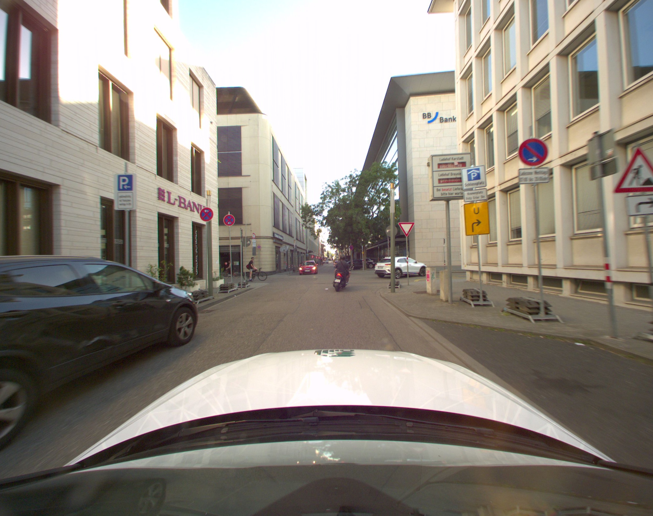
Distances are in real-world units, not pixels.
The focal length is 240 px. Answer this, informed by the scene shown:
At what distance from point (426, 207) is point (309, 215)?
48.5 feet

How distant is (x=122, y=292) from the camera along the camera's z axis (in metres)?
3.44

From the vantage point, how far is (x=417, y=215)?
3041cm

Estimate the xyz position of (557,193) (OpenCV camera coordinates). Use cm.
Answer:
(669, -185, 723)

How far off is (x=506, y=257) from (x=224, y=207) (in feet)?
85.7

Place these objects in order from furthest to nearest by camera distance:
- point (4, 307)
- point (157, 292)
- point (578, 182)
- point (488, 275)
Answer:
1. point (488, 275)
2. point (578, 182)
3. point (157, 292)
4. point (4, 307)

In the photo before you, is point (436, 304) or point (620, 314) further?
point (436, 304)

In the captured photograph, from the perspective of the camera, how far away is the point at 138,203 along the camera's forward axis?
615 cm

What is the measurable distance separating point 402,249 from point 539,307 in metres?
30.2

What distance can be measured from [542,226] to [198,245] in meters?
15.4

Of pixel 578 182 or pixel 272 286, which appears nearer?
pixel 578 182

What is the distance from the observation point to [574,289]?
7120mm

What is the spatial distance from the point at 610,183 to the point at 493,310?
336cm

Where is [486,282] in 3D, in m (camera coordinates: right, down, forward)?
(7.02, 1.17, 11.05)

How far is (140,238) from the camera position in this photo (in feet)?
29.7

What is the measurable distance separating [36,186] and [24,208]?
0.63 m

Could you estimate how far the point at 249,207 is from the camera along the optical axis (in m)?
27.1

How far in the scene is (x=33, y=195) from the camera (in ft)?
20.9

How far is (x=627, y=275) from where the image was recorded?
558cm

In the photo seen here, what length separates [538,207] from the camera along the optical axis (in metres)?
8.38

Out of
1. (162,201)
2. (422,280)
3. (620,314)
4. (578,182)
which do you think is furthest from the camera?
(422,280)

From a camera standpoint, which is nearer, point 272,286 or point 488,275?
point 488,275

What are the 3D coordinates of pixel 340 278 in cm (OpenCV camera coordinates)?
(41, 98, 1095)
